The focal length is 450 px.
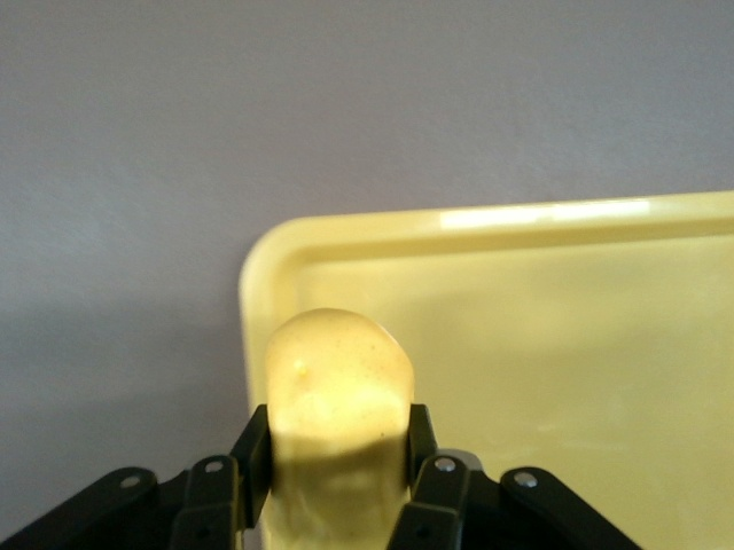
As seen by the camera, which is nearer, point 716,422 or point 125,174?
point 125,174

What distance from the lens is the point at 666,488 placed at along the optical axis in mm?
263

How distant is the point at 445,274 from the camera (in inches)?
9.91

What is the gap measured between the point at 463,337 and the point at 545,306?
5.1cm

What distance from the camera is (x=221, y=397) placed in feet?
0.811

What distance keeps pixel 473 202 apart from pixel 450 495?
17.9 cm

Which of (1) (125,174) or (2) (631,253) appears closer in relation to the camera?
(1) (125,174)

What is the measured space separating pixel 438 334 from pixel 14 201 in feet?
0.787

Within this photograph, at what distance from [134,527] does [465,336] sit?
18.7 cm

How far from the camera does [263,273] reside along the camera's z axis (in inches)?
9.35

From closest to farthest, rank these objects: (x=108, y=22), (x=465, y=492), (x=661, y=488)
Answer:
1. (x=465, y=492)
2. (x=108, y=22)
3. (x=661, y=488)

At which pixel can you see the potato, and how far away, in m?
[340,395], 0.128 m

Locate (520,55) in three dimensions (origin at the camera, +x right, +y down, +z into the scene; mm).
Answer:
(84, -126, 249)

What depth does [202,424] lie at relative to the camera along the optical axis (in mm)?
247

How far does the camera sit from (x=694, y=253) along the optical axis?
0.260 m

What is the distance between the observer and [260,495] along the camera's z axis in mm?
134

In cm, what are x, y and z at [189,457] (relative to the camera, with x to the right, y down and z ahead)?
(-10.1, 10.0, 24.7)

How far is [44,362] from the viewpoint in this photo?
0.240 metres
